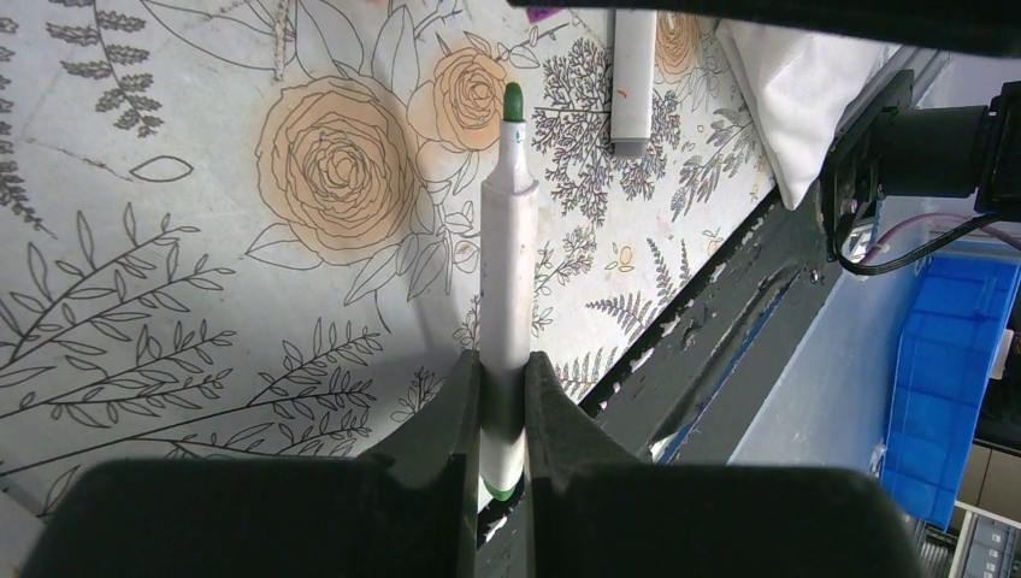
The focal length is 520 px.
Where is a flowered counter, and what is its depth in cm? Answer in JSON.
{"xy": [181, 265], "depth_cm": 9.7}
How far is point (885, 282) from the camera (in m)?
0.539
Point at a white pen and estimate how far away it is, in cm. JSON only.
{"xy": [508, 241], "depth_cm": 10.9}
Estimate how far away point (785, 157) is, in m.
0.259
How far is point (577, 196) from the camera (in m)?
0.174
